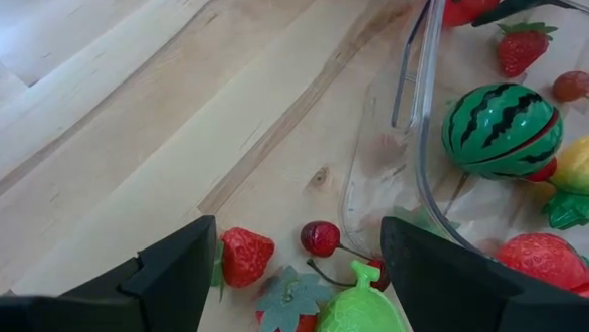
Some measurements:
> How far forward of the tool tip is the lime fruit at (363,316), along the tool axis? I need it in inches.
1.2
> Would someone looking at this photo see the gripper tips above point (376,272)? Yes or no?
Yes
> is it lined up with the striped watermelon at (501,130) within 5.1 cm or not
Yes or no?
No
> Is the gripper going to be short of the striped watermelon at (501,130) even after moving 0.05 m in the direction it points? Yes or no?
Yes
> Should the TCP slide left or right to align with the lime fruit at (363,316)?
right
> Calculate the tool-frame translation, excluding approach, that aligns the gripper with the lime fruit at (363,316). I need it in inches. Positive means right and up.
[1.4, -2.6]
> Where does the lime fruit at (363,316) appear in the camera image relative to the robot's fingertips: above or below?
Below
